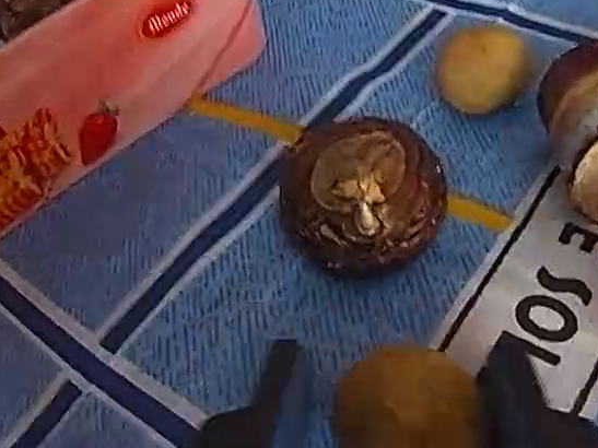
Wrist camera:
Would cropping away the left half of this picture keep the small brown fruit at (x=412, y=424) in view?
yes

If you slide a card upward over the picture from the bottom, which of the dark round fruit at (x=363, y=195) or the small brown fruit at (x=412, y=424) disappears later?
the dark round fruit

If you crop this photo a little at a time from the top edge, which of the small brown fruit at (x=412, y=424) or the dark round fruit at (x=363, y=195) gets cut off first?
the dark round fruit

